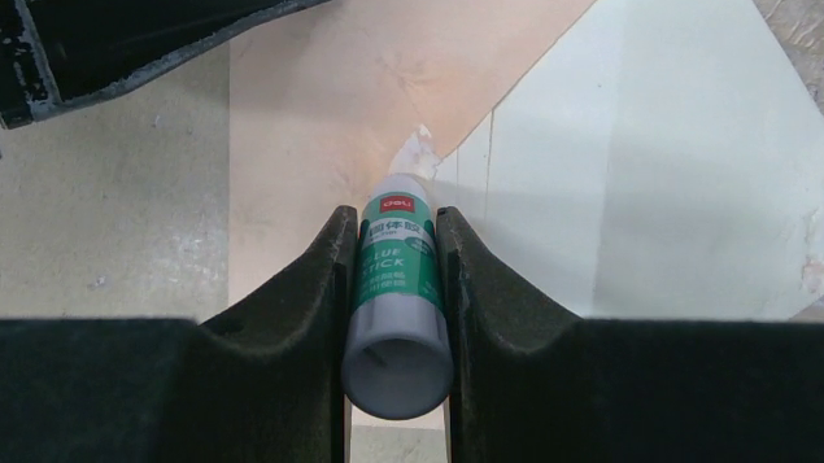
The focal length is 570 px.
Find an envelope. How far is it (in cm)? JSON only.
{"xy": [537, 61], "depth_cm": 16.1}
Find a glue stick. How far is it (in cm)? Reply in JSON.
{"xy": [396, 368], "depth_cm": 9.9}
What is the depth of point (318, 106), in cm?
16.7
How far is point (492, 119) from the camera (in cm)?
16.4
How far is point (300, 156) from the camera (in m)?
0.17
